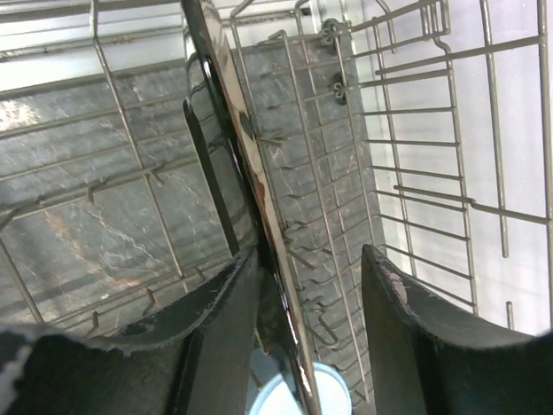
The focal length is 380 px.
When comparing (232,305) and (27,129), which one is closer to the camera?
(232,305)

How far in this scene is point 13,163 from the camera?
1.052ft

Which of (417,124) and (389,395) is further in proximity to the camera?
(417,124)

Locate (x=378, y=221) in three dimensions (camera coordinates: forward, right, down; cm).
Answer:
(45.7, 12.5, 1.7)

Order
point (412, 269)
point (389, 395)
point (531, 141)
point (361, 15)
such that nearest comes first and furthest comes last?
1. point (389, 395)
2. point (531, 141)
3. point (361, 15)
4. point (412, 269)

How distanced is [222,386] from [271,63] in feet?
1.164

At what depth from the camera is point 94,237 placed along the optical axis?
13.95 inches

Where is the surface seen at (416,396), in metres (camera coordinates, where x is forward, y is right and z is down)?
(0.066, 0.025, 0.034)

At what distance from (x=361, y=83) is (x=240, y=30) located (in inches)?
5.26

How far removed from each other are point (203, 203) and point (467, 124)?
257 mm

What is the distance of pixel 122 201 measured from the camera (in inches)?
14.13

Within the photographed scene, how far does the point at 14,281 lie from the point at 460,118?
15.70 inches

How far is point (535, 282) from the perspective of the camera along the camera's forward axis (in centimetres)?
33.4

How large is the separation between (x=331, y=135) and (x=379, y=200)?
0.098 meters

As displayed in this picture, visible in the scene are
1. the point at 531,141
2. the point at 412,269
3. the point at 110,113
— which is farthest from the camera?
the point at 412,269

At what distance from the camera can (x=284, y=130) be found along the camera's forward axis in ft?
1.334

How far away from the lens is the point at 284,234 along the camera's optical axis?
431 mm

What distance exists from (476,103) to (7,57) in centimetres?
37.1

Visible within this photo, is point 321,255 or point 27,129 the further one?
point 321,255

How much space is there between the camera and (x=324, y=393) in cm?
34.6

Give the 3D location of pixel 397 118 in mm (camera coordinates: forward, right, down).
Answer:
(377, 123, -90)

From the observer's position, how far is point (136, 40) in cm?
34.3

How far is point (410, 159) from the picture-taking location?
14.93 inches
